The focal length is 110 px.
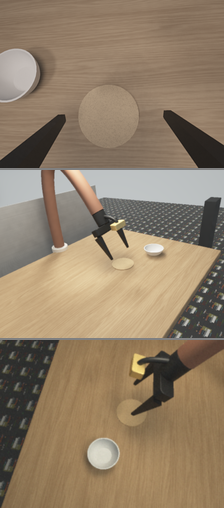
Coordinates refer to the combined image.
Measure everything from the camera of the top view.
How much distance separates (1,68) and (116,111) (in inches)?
8.90

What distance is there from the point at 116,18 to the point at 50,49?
5.90 inches

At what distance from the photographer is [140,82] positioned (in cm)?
18.8

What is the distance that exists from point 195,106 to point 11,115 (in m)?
0.324

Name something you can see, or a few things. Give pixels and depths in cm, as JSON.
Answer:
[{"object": "bowl", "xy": [17, 74], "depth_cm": 20.8}, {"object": "coaster", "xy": [108, 116], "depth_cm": 17.7}]

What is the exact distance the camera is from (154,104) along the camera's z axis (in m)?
0.178

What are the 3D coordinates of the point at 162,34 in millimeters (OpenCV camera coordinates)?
(96, -95, 204)

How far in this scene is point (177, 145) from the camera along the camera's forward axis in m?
0.163

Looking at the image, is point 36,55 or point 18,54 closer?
point 18,54

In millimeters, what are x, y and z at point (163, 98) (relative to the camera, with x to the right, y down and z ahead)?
(87, 25, 179)

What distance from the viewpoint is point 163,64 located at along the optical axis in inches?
7.54

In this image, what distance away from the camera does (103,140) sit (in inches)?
6.70

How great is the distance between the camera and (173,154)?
0.161 meters

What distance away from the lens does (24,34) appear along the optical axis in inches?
9.14

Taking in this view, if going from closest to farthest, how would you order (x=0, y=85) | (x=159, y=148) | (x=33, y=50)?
1. (x=159, y=148)
2. (x=0, y=85)
3. (x=33, y=50)

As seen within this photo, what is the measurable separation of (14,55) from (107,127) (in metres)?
0.214

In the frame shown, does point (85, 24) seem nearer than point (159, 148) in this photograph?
No

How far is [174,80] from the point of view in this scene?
18.4cm
